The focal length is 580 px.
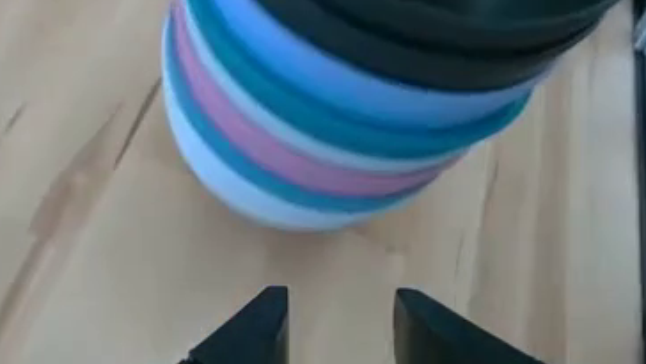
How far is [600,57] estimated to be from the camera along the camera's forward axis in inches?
22.41

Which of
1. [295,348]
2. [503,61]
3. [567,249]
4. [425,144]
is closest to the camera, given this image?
[503,61]

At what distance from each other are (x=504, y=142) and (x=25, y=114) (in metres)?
0.336

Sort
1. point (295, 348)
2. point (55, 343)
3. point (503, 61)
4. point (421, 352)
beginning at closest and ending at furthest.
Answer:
point (421, 352) < point (503, 61) < point (55, 343) < point (295, 348)

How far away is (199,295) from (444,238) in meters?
0.173

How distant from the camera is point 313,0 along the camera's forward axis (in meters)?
0.177

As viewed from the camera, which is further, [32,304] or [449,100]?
[32,304]

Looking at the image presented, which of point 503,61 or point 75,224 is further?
point 75,224

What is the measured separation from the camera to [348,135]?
0.709 ft

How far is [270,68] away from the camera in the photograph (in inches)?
8.11

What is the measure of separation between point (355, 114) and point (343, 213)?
0.235ft

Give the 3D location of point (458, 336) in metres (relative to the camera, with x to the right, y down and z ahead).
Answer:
(0.019, 0.022, 0.083)

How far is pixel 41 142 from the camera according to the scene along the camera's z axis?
0.983ft

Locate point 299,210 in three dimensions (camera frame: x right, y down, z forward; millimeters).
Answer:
(-11, 13, 266)

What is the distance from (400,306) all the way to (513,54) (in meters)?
0.115

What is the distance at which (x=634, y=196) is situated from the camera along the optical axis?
1.629 ft

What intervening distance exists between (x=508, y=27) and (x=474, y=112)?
0.043 meters

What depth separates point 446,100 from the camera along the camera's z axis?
0.199 metres

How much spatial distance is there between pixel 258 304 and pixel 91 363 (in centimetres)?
20.6

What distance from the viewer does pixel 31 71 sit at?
314 mm

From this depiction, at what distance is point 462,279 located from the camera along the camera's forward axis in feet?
1.249

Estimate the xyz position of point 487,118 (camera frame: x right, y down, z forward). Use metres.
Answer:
(0.062, -0.024, 0.223)

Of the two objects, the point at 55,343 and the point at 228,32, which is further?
the point at 55,343
